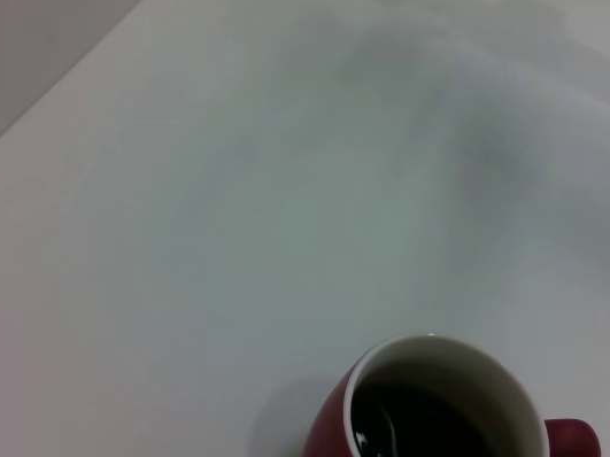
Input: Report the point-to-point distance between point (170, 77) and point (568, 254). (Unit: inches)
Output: about 11.5 inches
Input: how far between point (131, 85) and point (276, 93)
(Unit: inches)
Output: about 4.0 inches
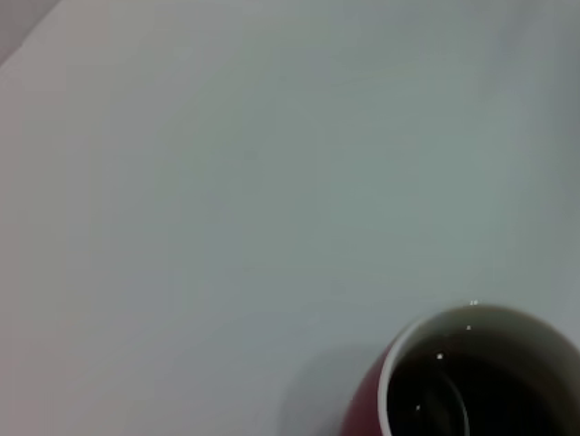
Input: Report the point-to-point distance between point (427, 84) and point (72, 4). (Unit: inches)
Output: about 8.1 inches
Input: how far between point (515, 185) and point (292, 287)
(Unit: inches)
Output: about 5.1 inches
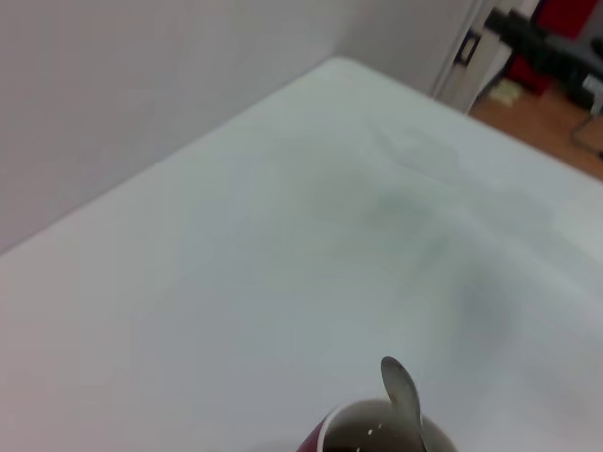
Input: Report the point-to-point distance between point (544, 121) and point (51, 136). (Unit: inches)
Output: about 84.4 inches
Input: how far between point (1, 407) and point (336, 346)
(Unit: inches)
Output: about 8.6 inches
